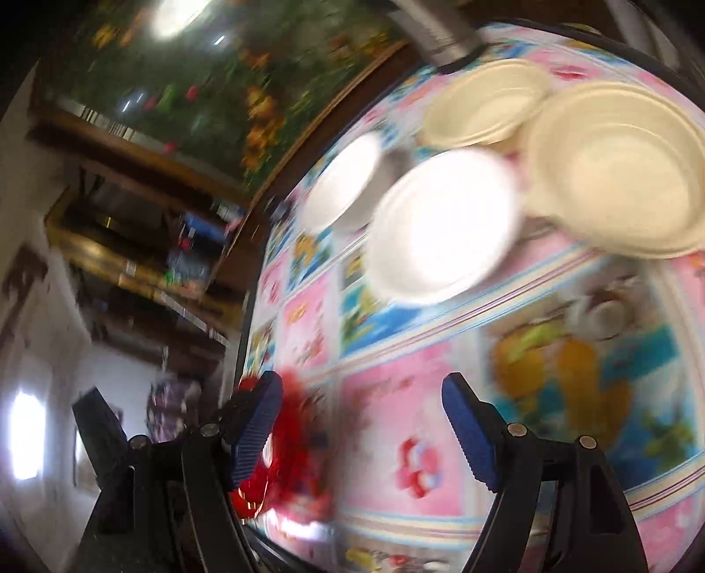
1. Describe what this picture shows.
A gripper with two dark fingers is held over a table with a colourful patterned cover, where white and beige bowls and a shiny red object sit in a cluttered room.
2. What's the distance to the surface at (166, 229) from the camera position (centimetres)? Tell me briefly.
The depth is 189.3cm.
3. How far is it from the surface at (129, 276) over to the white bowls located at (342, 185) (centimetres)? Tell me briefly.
They're about 238.4cm apart.
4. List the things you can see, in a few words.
Bowls, shiny red object, patterned tablecloth, gripper fingers
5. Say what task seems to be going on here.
The gripper seems to be handling or moving items on the table, though the exact task isn't clear.
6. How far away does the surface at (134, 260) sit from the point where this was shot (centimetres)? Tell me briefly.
I'd say 164.3cm.
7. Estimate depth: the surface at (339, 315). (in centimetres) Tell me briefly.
Depth: 30.5cm.
